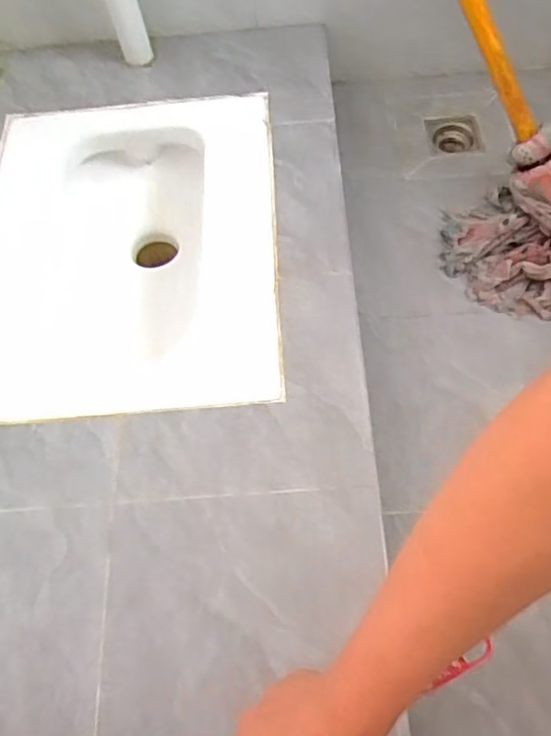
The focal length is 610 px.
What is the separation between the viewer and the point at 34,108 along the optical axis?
1059mm

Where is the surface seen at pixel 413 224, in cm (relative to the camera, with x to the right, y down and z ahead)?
(23.3, -23.7, 103.4)

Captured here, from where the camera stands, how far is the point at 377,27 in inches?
45.25

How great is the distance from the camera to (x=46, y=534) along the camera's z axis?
0.670 m

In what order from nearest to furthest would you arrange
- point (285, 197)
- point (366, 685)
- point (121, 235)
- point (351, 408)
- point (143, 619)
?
point (366, 685), point (143, 619), point (351, 408), point (285, 197), point (121, 235)

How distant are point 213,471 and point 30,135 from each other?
2.176 ft

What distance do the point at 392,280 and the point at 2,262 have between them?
23.30 inches

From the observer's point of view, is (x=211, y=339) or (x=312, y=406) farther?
(x=211, y=339)

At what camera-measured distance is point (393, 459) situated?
0.811 metres

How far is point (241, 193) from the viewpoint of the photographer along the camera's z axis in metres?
0.987

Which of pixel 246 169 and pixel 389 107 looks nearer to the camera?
pixel 246 169

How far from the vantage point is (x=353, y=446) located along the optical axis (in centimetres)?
69.4

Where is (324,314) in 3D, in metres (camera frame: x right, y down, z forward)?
(0.066, -0.068, 0.804)

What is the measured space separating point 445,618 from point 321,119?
2.967ft

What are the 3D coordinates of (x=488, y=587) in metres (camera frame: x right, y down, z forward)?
(0.087, 0.090, 0.240)

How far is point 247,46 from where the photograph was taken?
1.117 metres

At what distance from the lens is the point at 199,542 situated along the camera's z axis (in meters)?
0.652

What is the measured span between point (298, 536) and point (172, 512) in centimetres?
14.4

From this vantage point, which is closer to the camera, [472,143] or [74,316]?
[74,316]

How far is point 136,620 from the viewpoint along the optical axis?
0.615m

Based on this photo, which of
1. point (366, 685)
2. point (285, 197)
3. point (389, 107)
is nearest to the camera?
point (366, 685)

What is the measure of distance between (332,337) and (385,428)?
156 mm

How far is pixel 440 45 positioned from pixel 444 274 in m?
0.498
